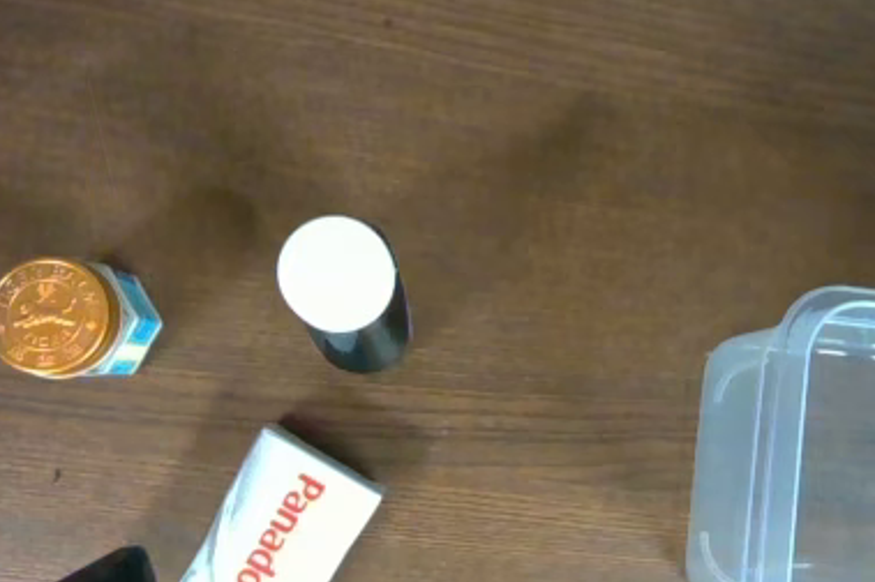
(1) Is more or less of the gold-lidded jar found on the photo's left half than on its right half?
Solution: More.
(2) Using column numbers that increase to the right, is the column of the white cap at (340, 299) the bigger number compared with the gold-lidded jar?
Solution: Yes.
